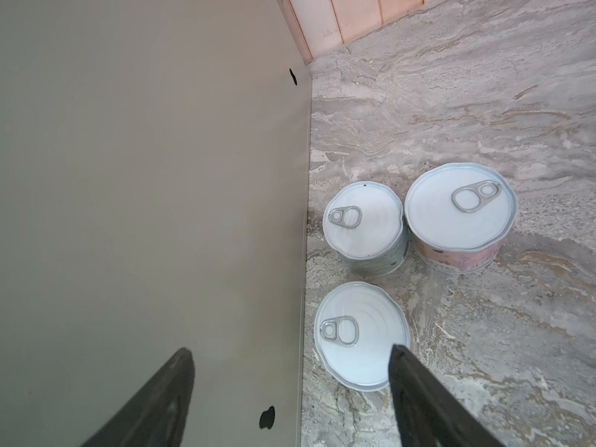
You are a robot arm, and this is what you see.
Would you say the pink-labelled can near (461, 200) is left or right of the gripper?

right

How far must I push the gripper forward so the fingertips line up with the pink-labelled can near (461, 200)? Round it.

12 centimeters

